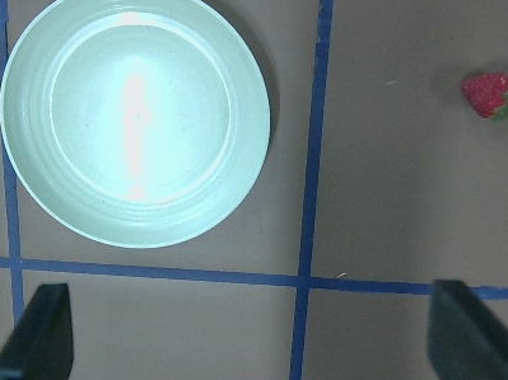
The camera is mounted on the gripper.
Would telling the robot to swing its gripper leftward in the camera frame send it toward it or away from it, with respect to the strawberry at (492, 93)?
away from it
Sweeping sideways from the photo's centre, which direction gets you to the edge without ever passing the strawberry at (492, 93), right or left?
left
